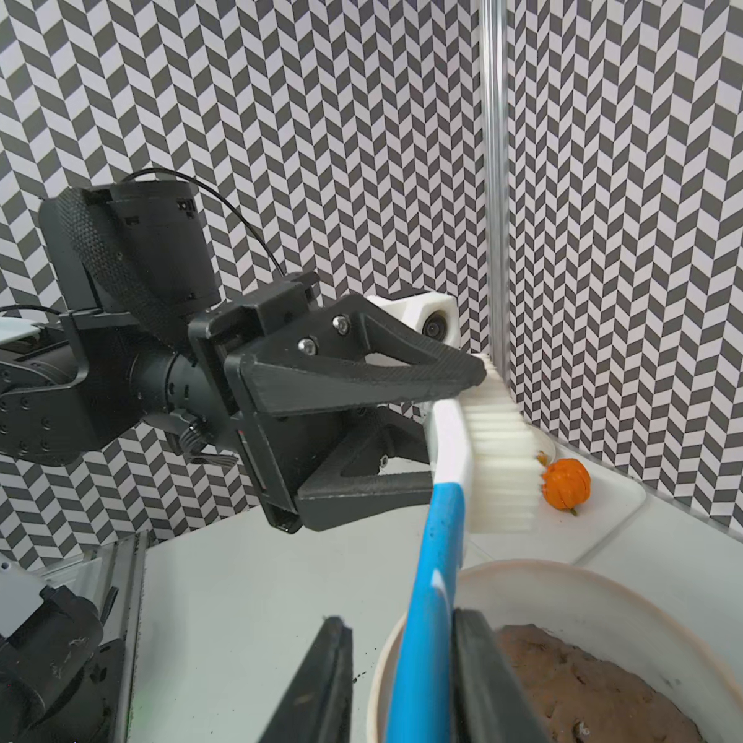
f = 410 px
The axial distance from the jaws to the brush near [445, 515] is 1.4 cm.
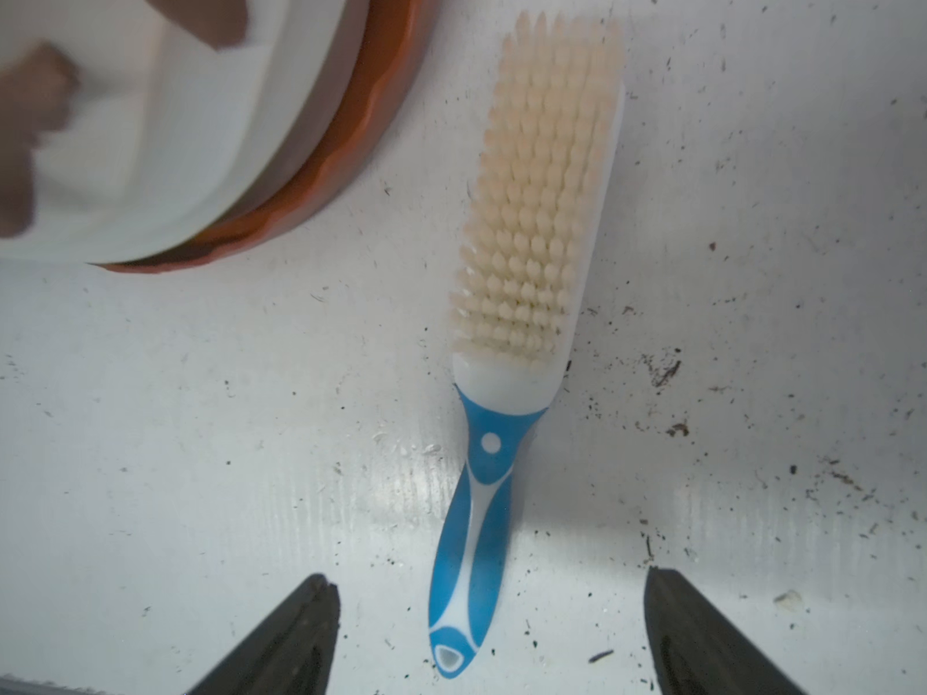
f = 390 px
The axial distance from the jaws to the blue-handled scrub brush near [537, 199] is 5.3 cm.
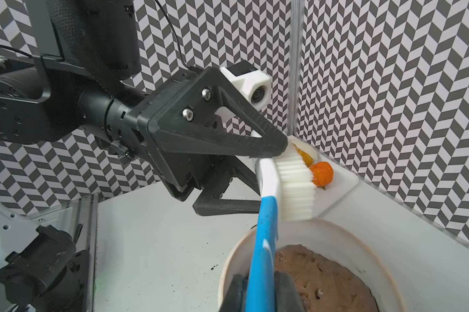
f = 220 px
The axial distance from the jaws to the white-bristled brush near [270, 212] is 3.1 cm.
